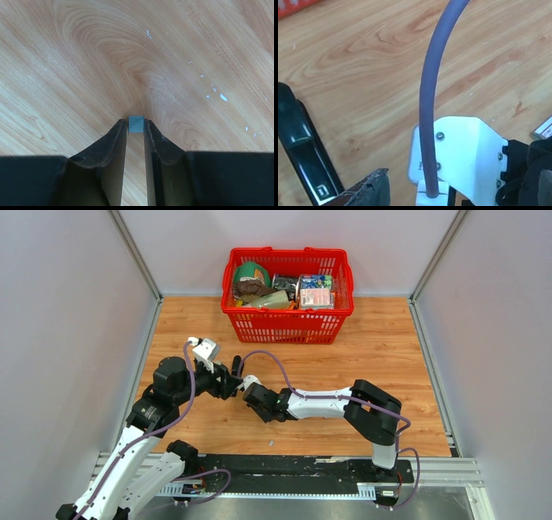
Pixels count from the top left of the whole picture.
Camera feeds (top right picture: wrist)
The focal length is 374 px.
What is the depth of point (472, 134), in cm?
23.6
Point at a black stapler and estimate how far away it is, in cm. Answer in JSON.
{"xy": [301, 142], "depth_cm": 33.6}
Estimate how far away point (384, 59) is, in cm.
43.3
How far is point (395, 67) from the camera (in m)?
0.43
